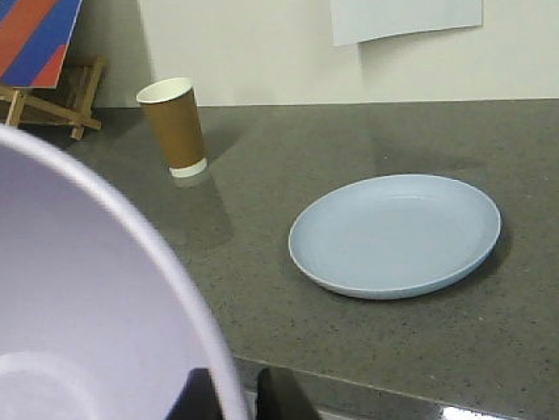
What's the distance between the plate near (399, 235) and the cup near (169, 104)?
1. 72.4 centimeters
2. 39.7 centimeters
2. 39.7 centimeters
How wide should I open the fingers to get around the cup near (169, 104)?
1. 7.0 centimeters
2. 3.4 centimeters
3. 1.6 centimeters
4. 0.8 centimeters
1. 7.0 centimeters
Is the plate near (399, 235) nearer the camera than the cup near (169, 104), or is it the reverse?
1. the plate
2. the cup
1. the plate
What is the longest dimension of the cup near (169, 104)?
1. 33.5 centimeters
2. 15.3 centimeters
2. 15.3 centimeters
